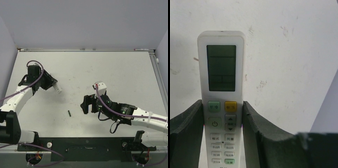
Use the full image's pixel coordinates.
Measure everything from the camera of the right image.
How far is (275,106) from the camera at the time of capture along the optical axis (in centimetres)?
47.5

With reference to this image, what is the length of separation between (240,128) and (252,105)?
0.817 ft

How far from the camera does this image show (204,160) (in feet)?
1.050

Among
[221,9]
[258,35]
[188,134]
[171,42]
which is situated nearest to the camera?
[188,134]

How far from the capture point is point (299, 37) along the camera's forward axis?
45.0 cm

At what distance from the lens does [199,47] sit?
0.101 m

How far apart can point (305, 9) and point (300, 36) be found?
0.069 meters

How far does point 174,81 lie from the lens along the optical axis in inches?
8.61

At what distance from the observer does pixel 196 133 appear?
97 mm

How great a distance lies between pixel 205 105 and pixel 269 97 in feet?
1.049

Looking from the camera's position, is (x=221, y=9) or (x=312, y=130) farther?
(x=312, y=130)

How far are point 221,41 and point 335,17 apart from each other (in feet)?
1.980

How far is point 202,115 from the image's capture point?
122 millimetres

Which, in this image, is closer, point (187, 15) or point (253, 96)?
point (187, 15)

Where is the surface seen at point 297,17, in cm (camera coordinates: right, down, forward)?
(11.1, -17.2, 41.4)

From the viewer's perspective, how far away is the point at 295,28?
1.387 feet

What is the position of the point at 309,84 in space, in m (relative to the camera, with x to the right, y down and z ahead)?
(0.201, 0.002, 0.605)
